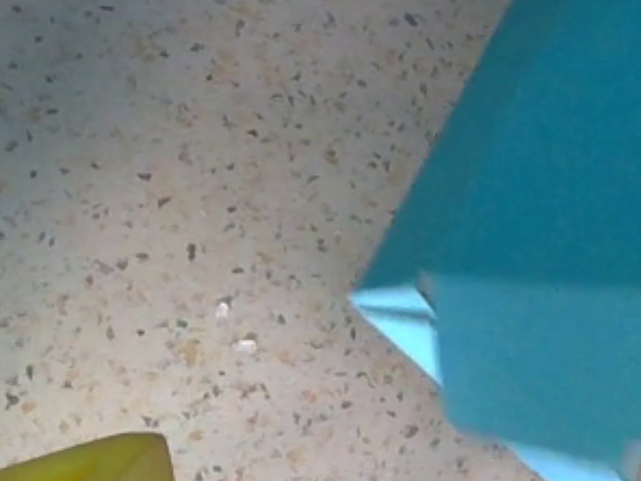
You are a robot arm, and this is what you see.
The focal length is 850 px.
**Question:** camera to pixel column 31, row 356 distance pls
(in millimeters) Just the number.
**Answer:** 199

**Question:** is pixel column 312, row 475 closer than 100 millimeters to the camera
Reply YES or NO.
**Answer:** NO

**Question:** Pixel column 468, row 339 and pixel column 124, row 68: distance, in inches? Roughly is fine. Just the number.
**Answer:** 4

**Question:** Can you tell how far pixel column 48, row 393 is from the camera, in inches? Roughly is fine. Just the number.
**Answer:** 8

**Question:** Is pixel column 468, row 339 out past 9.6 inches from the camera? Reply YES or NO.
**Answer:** NO

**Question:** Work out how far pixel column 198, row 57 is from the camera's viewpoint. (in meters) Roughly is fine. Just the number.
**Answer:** 0.22

